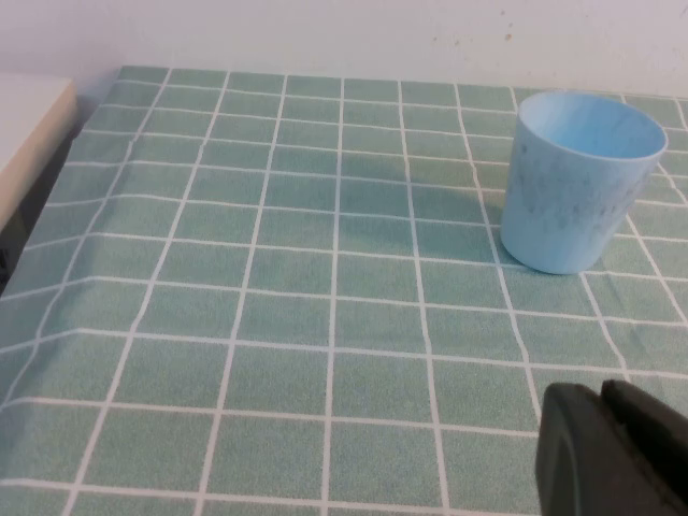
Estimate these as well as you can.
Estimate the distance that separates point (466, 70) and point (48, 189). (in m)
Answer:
0.347 m
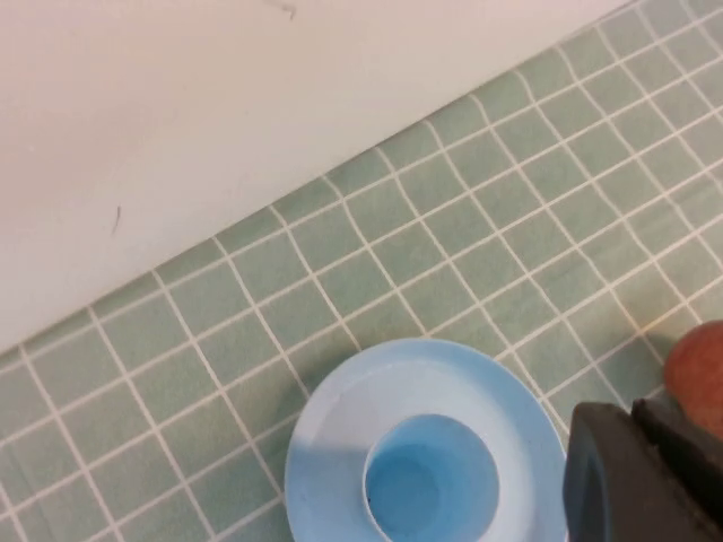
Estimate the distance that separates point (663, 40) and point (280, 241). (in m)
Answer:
0.431 m
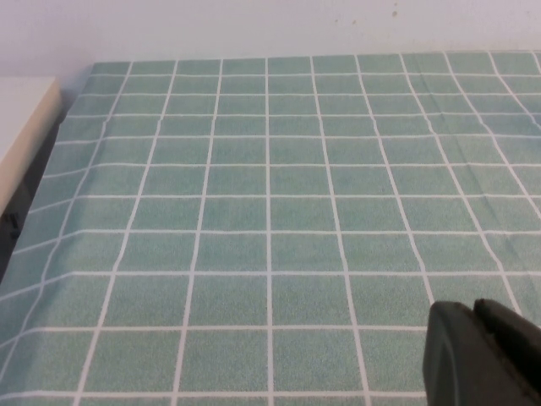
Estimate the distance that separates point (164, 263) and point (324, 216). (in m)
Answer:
0.119 m
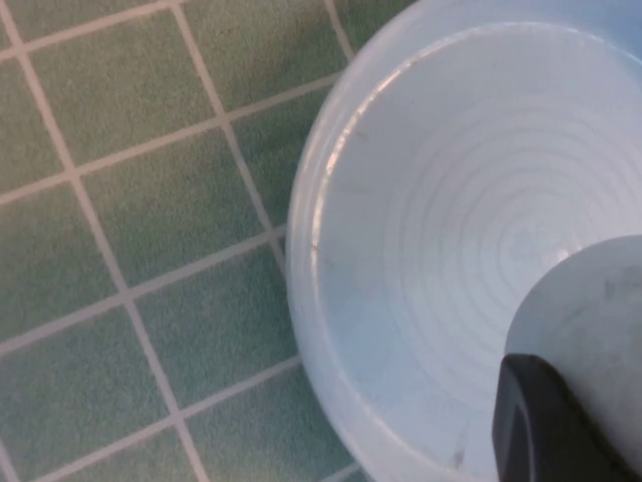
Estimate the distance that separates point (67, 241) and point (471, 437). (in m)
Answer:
0.155 m
